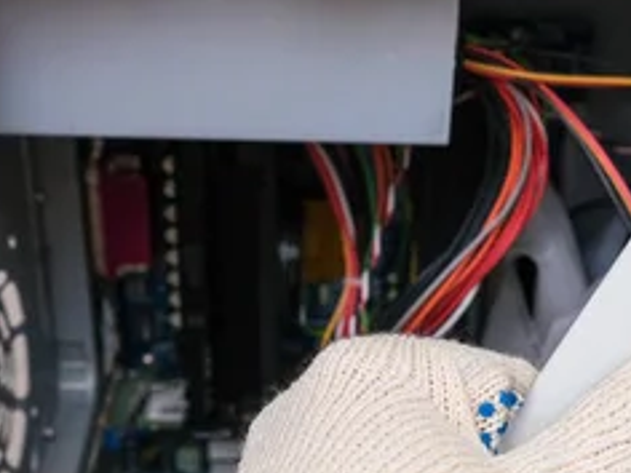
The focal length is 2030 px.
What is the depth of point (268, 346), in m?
0.78
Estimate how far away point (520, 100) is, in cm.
62.1
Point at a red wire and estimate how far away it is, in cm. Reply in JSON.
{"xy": [503, 231], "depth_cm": 62.5}
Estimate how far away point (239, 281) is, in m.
0.75
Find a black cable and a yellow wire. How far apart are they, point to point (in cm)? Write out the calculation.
Black cable: at (471, 217), depth: about 64.5 cm
Yellow wire: at (600, 78), depth: about 60.3 cm
Difference in the image plane: about 5.4 cm
Depth difference = 64.5 - 60.3 = 4.2 cm
Total distance = sqrt(difference in the image plane^2 + depth difference^2) = sqrt(5.4^2 + 4.2^2) = 6.8 cm
